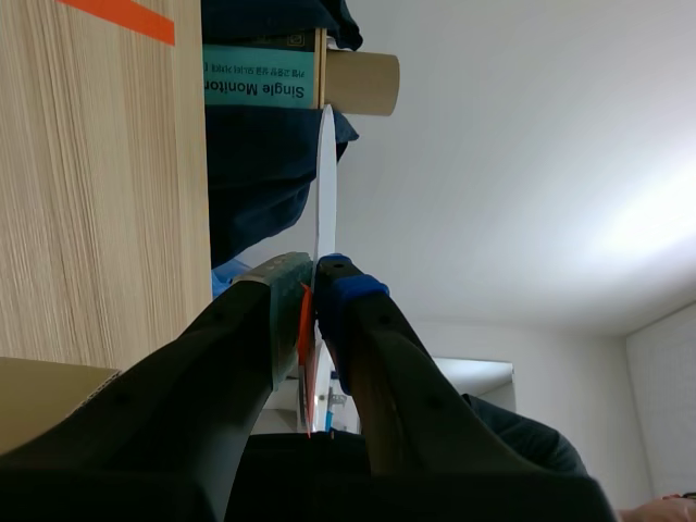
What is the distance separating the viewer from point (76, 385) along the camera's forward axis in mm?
135

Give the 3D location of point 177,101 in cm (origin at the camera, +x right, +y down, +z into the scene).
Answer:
(-15.9, -14.2, 38.0)

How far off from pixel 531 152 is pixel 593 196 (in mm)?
307

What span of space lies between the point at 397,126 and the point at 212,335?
47.37 inches

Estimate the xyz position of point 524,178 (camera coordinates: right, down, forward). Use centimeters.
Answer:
(53.6, -25.3, 133.8)

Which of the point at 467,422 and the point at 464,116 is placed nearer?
the point at 467,422

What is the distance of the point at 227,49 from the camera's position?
0.486m

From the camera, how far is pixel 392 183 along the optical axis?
142.9cm

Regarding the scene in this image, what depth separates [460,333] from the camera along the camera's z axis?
8.044 feet

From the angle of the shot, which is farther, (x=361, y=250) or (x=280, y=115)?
(x=361, y=250)

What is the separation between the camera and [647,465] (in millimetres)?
2097

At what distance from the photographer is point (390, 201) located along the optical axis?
4.967ft

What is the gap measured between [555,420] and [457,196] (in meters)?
1.505

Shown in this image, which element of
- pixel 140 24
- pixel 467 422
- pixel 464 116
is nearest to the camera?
pixel 467 422

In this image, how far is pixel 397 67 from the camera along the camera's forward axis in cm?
54.4

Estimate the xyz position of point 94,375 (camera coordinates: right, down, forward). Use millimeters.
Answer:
(-87, 39, 140)

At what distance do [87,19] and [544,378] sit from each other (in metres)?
2.519

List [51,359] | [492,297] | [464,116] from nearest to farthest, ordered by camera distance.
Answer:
[51,359], [464,116], [492,297]

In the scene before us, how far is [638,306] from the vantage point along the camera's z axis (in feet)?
6.574

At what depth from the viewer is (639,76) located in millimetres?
1001

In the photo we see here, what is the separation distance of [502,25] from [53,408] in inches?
42.24

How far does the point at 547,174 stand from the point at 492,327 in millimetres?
1309

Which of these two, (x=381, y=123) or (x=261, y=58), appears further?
(x=381, y=123)
